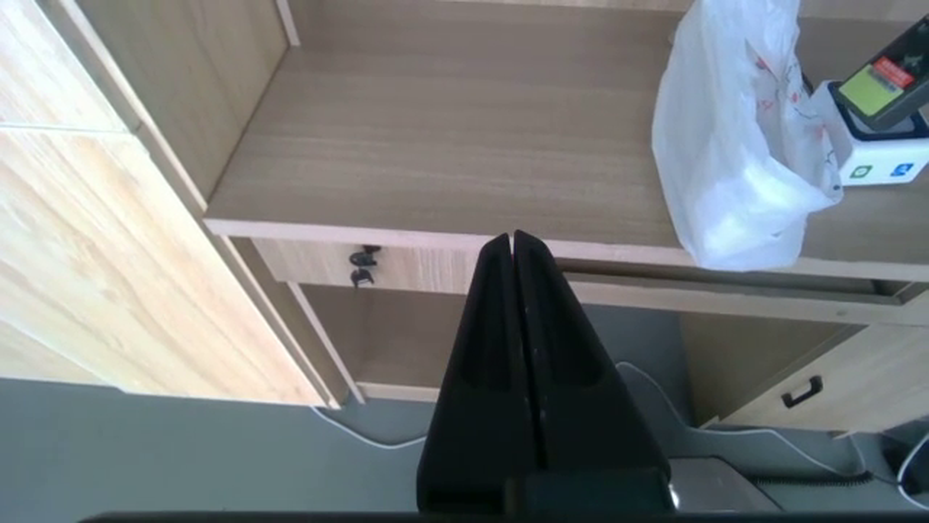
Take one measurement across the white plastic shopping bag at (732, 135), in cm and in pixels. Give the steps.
Physical span: about 19.1 cm
Edges: (652, 135), (829, 135)
Span in the image = 829 - 652 = 177 px
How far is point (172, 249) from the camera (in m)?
0.568
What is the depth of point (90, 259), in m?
0.596
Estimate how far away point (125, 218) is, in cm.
52.2
